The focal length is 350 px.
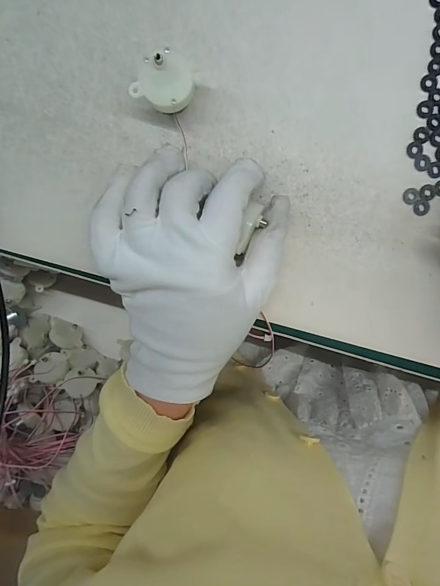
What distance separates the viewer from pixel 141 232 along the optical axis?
0.201 meters

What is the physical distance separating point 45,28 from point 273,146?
0.163 meters

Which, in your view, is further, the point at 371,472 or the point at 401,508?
the point at 371,472

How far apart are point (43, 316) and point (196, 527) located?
302 mm

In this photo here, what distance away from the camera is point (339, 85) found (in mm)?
227

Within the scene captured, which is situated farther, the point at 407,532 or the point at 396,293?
the point at 396,293

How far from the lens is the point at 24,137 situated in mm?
231

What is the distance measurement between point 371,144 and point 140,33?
0.166m

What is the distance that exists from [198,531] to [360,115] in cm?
26.6

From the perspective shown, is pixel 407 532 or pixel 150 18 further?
pixel 150 18

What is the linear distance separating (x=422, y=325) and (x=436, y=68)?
0.553 ft

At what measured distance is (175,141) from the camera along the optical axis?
234 millimetres

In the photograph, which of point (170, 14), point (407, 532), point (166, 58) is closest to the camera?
point (407, 532)

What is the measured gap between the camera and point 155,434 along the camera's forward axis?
0.783 feet

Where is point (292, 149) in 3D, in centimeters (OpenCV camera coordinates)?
(4.8, -9.6, 23.3)

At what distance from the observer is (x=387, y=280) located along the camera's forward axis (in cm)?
24.2

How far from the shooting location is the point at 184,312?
0.203 meters

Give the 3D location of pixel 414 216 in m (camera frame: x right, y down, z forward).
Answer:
(0.132, -0.052, 0.238)

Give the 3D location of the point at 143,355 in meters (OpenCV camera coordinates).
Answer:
(-0.049, 0.040, 0.225)

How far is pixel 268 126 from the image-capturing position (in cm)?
23.1

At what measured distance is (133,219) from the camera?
198 millimetres

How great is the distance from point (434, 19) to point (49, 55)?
247 millimetres

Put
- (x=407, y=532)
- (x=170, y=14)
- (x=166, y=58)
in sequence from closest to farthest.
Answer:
(x=407, y=532) < (x=166, y=58) < (x=170, y=14)
